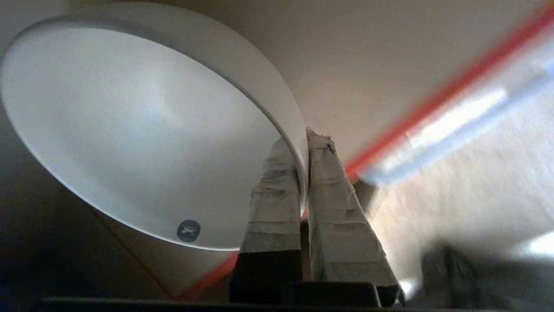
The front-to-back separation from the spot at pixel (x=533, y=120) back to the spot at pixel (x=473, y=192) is 4.2 in.
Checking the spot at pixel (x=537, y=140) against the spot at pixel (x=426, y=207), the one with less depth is the spot at pixel (x=537, y=140).
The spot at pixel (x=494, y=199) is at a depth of 23.8 in.
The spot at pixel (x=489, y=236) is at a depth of 25.3 in.
